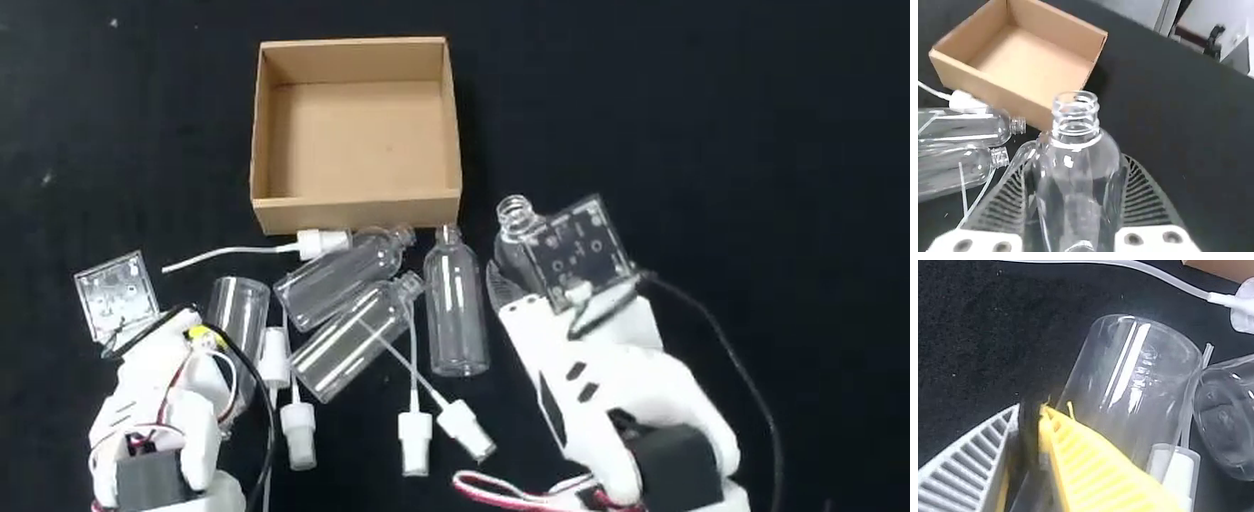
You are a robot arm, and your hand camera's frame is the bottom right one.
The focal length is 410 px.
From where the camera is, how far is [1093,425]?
0.137 metres

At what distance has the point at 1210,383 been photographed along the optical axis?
17.2 centimetres

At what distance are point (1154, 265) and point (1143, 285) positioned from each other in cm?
1.2

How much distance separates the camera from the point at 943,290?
0.587ft

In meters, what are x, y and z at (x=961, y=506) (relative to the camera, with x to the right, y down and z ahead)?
(-0.027, 0.027, 0.092)

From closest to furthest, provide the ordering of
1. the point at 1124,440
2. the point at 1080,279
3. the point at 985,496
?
the point at 985,496
the point at 1124,440
the point at 1080,279

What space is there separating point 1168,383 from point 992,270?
9.5 cm

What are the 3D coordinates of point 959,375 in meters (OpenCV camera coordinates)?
(-0.053, -0.004, 0.170)

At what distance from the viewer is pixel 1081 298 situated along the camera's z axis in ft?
0.611

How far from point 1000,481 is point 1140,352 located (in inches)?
2.73

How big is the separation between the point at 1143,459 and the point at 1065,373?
0.186 feet

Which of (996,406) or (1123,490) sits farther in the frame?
(996,406)

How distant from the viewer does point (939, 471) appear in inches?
3.93

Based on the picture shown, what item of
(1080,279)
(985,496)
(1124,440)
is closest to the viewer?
(985,496)

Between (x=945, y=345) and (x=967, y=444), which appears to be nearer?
(x=967, y=444)

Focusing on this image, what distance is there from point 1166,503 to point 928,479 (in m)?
0.055

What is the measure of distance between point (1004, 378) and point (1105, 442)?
0.071 metres

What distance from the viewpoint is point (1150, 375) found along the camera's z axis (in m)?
0.150

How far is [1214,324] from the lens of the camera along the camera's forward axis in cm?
19.1

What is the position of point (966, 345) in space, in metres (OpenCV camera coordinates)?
(-0.051, -0.017, 0.173)

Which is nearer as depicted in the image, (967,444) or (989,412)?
(967,444)

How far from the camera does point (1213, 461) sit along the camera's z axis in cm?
17.7

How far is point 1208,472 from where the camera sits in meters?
0.177
